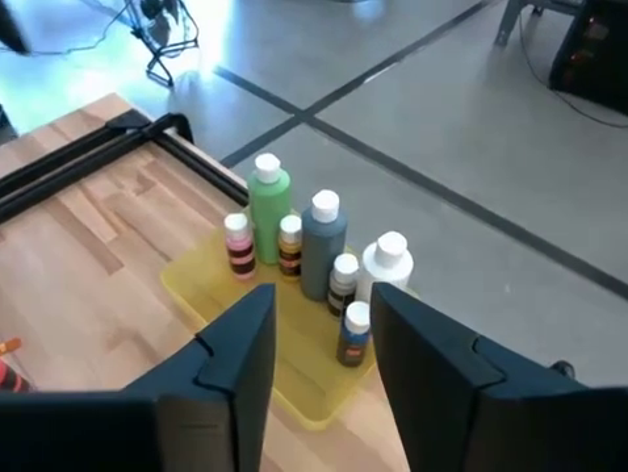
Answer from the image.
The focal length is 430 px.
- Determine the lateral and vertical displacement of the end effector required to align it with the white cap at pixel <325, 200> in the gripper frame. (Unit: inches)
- right 0.9 inches, then down 2.7 inches
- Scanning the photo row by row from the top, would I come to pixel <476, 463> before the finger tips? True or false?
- false
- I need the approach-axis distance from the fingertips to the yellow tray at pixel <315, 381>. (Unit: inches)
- 11.6 inches
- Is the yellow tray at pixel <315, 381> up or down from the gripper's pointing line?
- down
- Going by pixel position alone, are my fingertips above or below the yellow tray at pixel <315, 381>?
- above
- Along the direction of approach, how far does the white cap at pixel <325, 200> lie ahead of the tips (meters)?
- 0.323 meters
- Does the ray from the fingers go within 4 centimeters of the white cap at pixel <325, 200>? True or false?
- false
